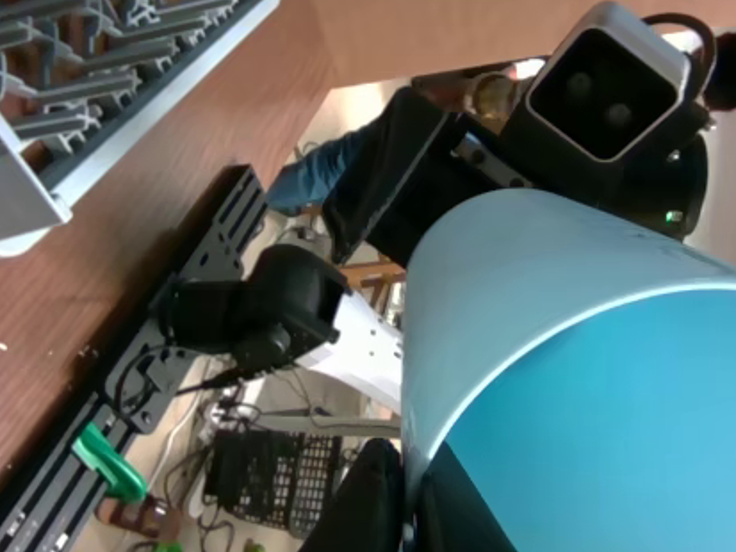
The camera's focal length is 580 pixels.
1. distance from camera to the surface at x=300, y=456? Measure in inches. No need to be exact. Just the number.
80
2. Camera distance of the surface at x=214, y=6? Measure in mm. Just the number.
495
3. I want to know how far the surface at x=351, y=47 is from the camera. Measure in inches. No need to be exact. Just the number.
35
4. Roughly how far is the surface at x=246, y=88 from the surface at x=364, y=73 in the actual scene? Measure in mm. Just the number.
294
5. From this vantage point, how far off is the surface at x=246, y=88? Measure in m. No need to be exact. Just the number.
0.67
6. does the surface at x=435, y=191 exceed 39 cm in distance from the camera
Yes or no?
No
